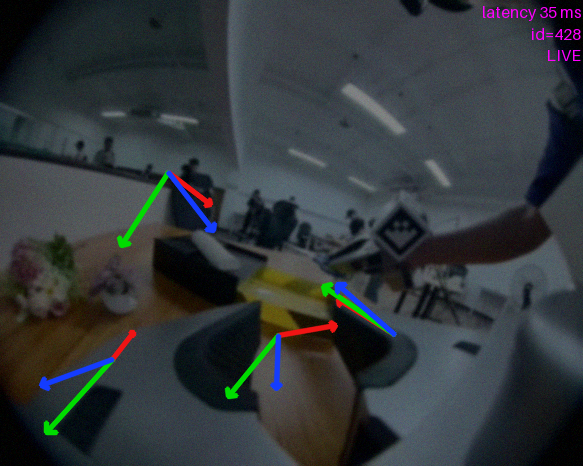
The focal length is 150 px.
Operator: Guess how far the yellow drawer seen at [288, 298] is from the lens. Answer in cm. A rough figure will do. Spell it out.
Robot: Thirty-eight centimetres
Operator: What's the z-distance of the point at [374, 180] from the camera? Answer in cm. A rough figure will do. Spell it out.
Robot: Four hundred ninety-seven centimetres
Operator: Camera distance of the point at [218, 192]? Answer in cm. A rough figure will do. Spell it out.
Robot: Four hundred forty-eight centimetres
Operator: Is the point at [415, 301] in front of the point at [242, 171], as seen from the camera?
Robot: Yep
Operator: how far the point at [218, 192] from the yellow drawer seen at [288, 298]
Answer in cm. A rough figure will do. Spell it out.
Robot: Four hundred ninety-seven centimetres
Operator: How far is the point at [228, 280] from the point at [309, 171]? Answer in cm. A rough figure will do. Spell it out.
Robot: Five hundred twenty-five centimetres
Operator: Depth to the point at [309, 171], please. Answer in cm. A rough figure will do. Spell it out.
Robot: Four hundred ninety-five centimetres
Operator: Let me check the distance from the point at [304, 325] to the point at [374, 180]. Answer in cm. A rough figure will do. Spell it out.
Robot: Six hundred six centimetres
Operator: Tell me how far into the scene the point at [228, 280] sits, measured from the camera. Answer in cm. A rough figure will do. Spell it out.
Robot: Twenty-six centimetres
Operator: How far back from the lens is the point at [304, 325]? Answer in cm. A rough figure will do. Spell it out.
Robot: Twenty-six centimetres
